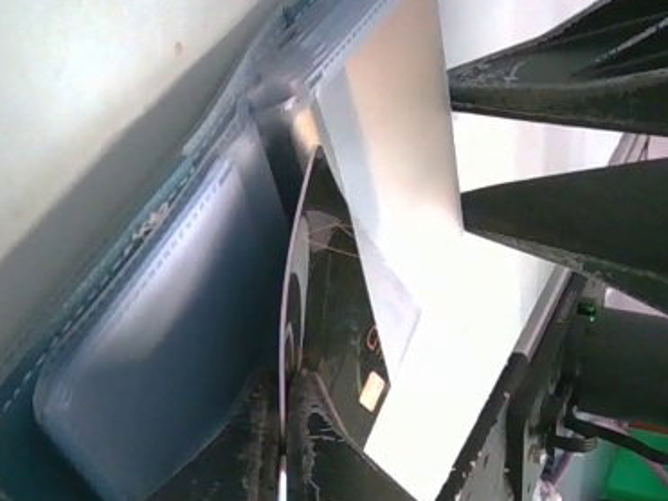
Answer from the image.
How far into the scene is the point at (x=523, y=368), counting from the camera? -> 38 cm
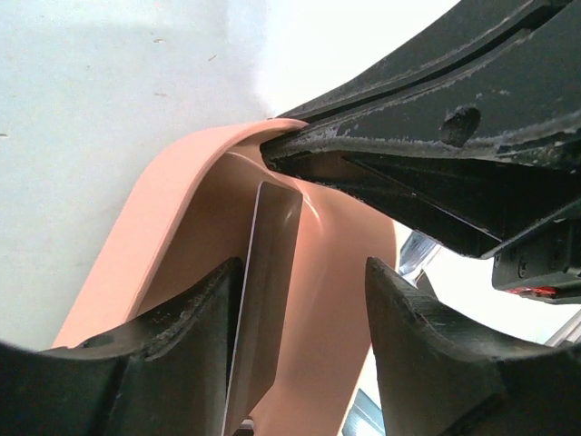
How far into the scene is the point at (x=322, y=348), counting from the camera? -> 17 cm
